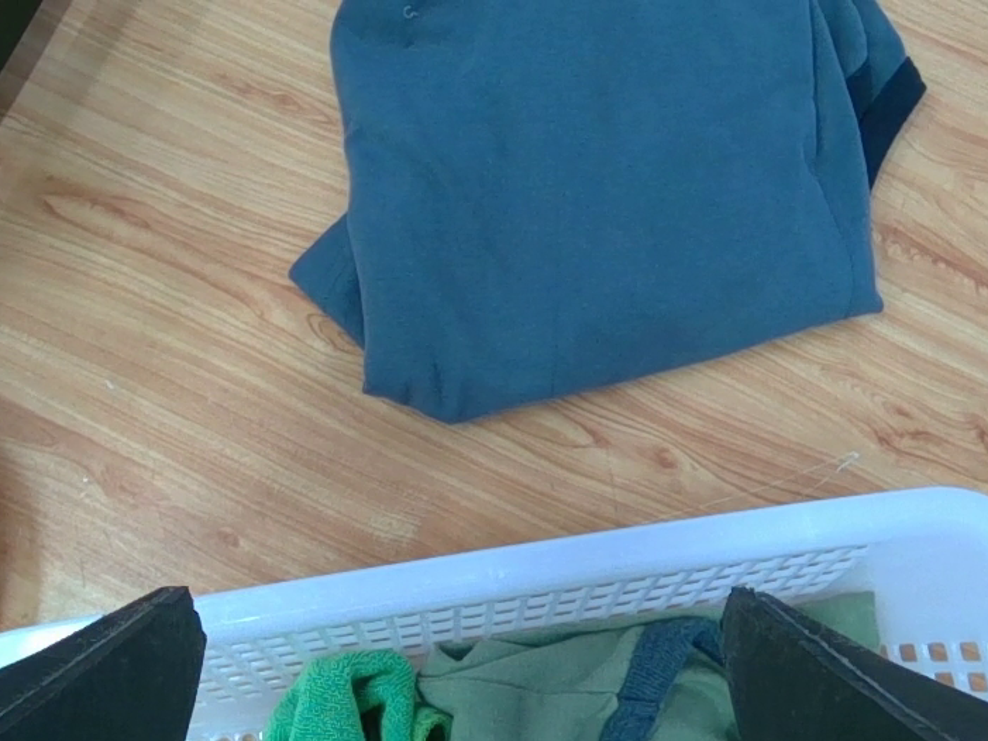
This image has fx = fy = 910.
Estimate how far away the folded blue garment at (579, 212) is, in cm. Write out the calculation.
Real size ~ 21.5 cm
Opposite edges: (346, 212), (870, 212)
Size in pixels = 870 - 346 = 524 px
Distance = focal length * real size / size in pixels = 910 * 21.5 / 524 = 37.3 cm
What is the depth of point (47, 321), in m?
0.38
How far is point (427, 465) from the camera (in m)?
0.38
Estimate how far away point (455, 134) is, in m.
0.36
